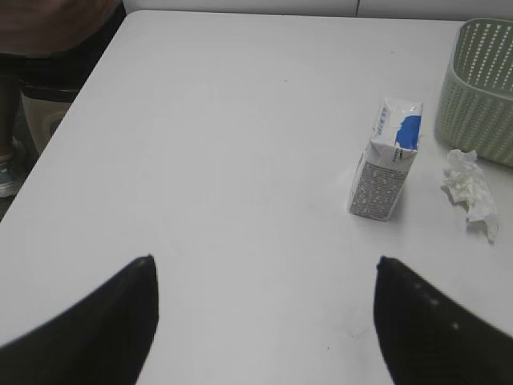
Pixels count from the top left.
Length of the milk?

0.119m

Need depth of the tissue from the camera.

0.401m

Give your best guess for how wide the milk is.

0.039m

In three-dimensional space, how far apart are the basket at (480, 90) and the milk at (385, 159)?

0.137m

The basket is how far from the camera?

0.384m

